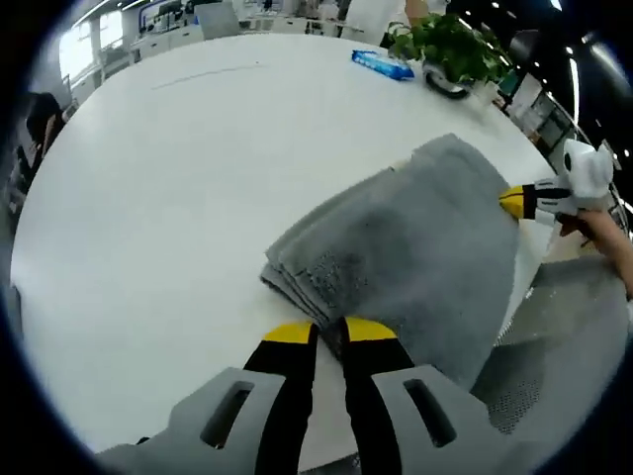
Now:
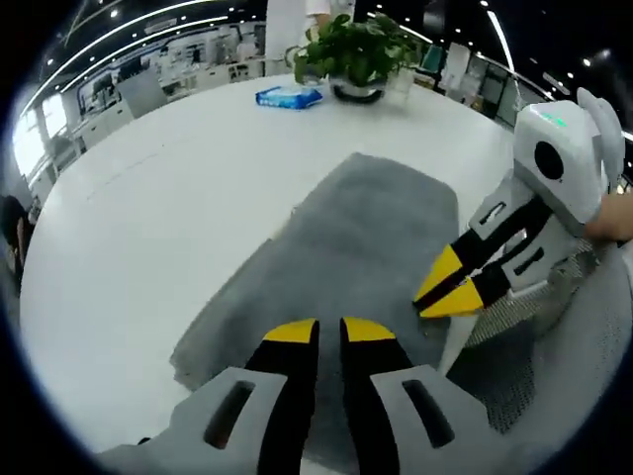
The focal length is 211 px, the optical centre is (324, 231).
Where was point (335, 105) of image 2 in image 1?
[424, 88]
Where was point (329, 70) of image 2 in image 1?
[429, 56]
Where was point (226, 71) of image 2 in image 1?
[304, 25]
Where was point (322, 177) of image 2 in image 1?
[427, 140]
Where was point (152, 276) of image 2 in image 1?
[248, 163]
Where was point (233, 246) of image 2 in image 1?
[355, 162]
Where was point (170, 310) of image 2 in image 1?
[271, 201]
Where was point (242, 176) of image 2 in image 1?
[355, 110]
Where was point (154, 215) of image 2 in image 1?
[253, 111]
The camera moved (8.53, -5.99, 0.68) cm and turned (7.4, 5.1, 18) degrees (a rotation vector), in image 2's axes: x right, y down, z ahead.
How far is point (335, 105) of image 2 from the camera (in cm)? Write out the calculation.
Match in image 1: (424, 88)
Lens distortion: too large to triangulate
Estimated depth: about 52.2 cm
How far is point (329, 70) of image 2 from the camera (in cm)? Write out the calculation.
Match in image 1: (429, 56)
Lens distortion: too large to triangulate
Estimated depth: about 44.9 cm
